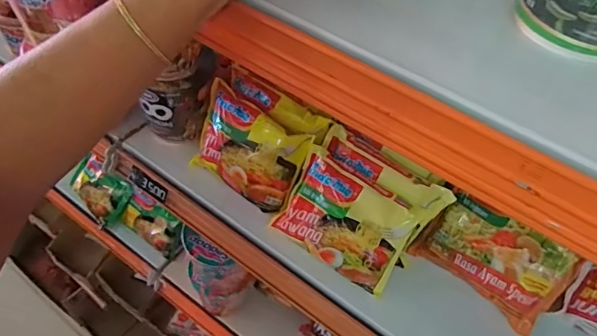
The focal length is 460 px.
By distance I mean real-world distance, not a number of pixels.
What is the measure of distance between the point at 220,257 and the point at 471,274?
339 mm

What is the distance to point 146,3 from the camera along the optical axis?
0.246 metres

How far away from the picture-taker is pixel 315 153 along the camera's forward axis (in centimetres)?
49.2

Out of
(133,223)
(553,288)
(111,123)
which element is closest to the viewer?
(111,123)

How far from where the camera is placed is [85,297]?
5.150 ft

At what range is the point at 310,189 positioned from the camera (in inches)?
19.13

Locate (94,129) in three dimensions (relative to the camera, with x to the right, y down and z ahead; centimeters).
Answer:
(-12.6, -2.4, 28.2)

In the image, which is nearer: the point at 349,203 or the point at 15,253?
the point at 349,203

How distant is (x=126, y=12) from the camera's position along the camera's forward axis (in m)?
0.249

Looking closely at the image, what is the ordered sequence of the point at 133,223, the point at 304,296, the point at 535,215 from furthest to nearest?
the point at 133,223
the point at 304,296
the point at 535,215

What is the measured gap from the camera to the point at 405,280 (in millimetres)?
583

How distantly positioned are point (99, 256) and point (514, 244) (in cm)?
113.1

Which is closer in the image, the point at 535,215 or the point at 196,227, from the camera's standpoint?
the point at 535,215

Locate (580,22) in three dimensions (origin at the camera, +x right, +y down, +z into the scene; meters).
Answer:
(0.158, -0.081, 0.255)

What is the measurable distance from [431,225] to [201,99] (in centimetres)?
30.1

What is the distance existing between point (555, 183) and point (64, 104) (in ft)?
0.870

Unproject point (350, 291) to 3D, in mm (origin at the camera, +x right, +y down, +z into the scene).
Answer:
(68, 161, 594)

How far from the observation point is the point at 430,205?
47.2 cm

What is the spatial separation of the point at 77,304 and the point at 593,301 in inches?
62.36

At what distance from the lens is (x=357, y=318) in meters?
0.593

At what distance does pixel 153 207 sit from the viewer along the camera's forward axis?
0.872 m

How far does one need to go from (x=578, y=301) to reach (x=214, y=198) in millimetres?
410
